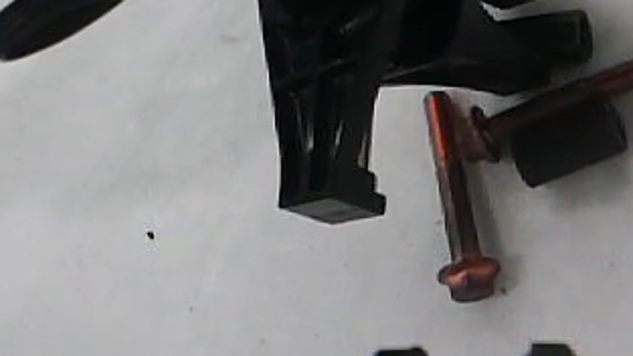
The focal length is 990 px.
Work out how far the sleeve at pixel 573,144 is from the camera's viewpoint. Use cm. 29.9 centimeters
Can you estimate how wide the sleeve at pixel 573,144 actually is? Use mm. 18 millimeters
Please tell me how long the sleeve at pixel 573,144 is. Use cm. 3.6 centimeters
